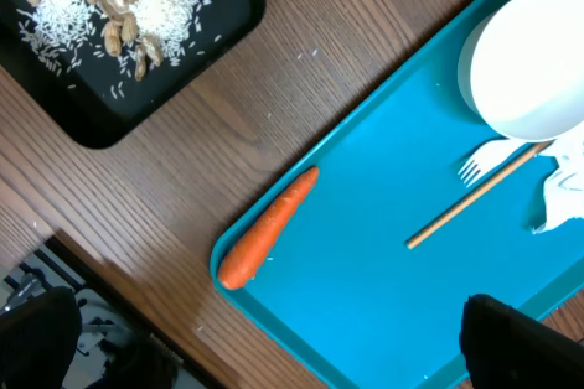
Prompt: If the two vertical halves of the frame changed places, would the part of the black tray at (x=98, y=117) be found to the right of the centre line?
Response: yes

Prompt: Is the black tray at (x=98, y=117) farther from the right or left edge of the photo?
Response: right

